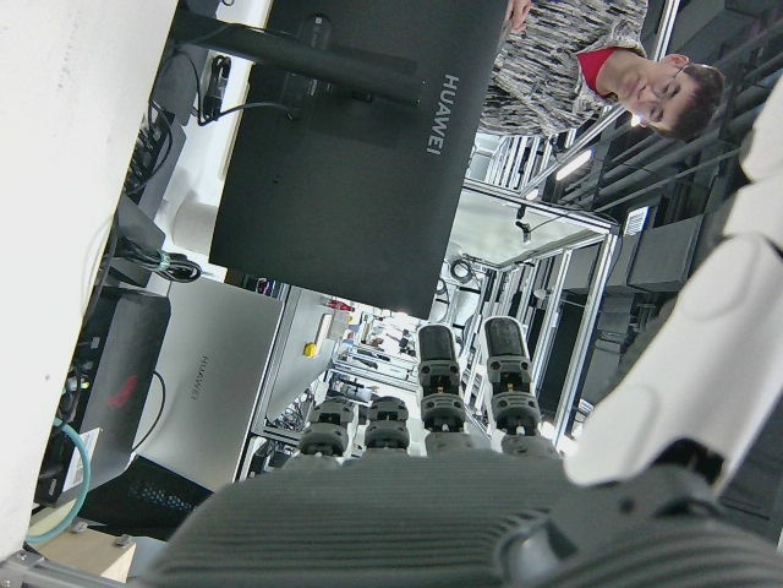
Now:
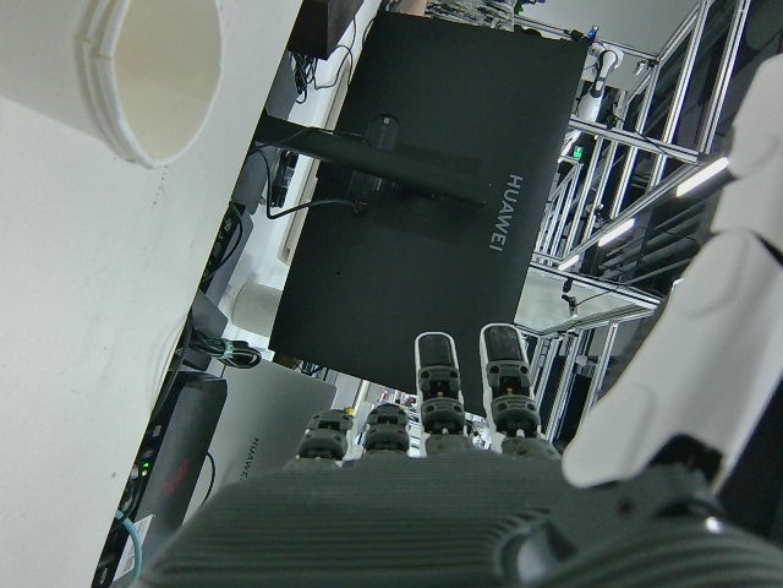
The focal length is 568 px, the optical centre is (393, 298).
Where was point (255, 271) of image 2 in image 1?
[193, 189]
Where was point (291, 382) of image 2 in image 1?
[238, 302]
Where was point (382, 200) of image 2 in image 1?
[317, 104]
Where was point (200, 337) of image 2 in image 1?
[132, 247]
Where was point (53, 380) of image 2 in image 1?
out of view
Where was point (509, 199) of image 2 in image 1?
[446, 100]
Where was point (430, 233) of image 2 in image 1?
[367, 137]
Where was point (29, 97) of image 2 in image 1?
out of view
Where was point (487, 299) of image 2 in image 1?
[426, 202]
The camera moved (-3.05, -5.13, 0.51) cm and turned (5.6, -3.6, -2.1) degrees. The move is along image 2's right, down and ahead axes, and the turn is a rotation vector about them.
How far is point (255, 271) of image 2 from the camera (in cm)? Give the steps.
Same point in image 1: (193, 189)
Lens distortion: small
Without the rotation = (193, 189) rotated by (-5.6, 3.6, 2.1) degrees = (238, 241)
Shift in y = 241 - 271 = -30 px
Pixels from centre = 241 - 298 = -57 px
Depth = (focal length * move down - pixels from centre * move ahead) / shift = (568 * (-5.13) - (-57) * 0.51) / (-30) = (-2913.84 - (-29.07)) / (-30) = -2884.77 / (-30) = 96.2 cm
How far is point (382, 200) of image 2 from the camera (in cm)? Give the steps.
Same point in image 1: (317, 104)
Lens distortion: small
Without the rotation = (317, 104) rotated by (-5.6, 3.6, 2.1) degrees = (361, 163)
Shift in y = 163 - 200 = -37 px
Pixels from centre = 163 - 298 = -135 px
Depth = (focal length * move down - pixels from centre * move ahead) / shift = (568 * (-5.13) - (-135) * 0.51) / (-37) = (-2913.84 - (-68.85)) / (-37) = -2844.99 / (-37) = 76.9 cm
